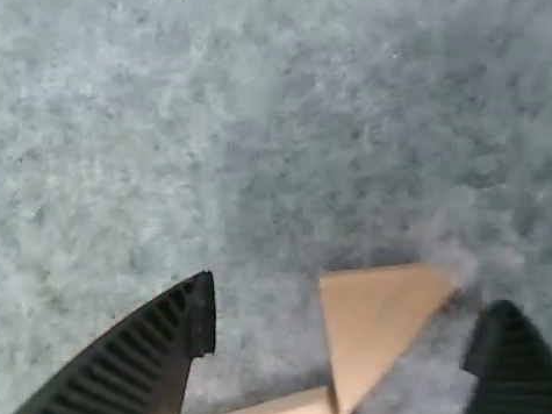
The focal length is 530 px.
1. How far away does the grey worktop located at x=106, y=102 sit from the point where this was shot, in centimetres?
13.8 cm from the camera.
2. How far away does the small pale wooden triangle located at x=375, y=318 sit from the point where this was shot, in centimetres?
12.4 cm from the camera.
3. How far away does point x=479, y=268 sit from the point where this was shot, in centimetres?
12.8 cm from the camera.
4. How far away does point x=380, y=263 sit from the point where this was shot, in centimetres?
13.1 cm from the camera.
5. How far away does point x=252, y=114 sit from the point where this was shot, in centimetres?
13.2 cm from the camera.
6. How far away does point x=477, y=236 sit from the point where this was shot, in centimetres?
12.7 cm from the camera.
